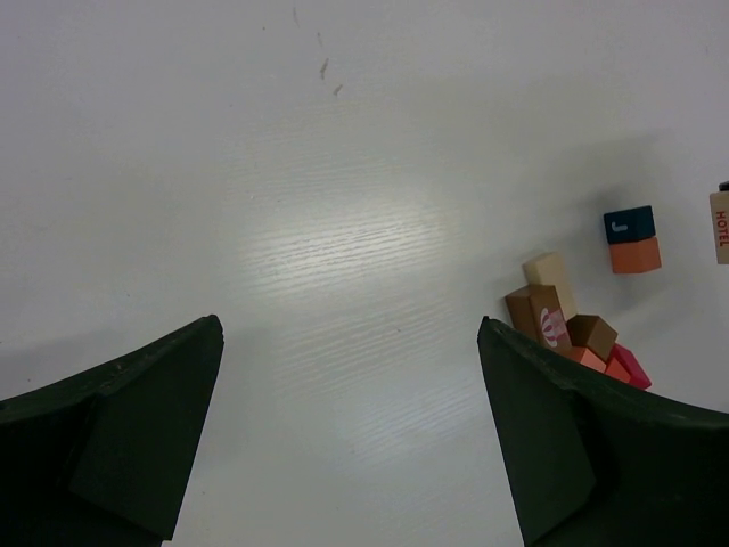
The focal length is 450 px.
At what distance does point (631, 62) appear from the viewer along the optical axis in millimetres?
451

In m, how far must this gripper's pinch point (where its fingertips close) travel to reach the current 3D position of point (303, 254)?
0.163

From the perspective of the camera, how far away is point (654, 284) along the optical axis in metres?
0.453

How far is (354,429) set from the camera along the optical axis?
1.034 feet

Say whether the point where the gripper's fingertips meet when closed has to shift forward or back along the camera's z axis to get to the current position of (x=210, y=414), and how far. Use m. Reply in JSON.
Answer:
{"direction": "forward", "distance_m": 0.128}

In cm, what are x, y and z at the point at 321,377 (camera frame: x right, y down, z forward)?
(-3.2, 7.1, 30.7)

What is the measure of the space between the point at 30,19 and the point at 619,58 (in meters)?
0.488

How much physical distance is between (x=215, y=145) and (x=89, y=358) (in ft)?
0.484

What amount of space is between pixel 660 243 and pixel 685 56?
0.215 metres

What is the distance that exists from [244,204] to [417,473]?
9.12 inches

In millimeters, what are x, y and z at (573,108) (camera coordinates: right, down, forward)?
(192, -155, 416)

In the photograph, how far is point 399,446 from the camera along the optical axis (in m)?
0.329

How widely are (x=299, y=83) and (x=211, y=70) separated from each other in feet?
0.189

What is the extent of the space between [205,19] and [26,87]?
11.1cm

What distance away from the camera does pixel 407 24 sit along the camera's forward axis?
1.130 feet

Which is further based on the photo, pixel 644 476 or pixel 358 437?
pixel 358 437

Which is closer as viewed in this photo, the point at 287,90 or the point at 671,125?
the point at 287,90

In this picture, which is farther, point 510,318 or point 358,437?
point 510,318

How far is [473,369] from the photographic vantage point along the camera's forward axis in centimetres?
35.8

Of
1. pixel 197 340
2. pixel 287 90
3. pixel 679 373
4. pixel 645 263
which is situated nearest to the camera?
pixel 197 340

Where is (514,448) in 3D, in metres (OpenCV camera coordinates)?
(0.038, 0.046, 0.116)

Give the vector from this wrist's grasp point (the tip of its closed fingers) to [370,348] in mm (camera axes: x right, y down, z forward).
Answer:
(8, 35, 173)

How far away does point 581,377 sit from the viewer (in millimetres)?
93

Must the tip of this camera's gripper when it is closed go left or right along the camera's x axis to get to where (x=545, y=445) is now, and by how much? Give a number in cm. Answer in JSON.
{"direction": "right", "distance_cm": 4.5}

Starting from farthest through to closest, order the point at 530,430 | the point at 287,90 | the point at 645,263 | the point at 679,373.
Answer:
the point at 679,373 → the point at 645,263 → the point at 287,90 → the point at 530,430

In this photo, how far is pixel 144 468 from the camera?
0.099 m

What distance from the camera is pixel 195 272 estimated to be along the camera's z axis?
0.277 meters
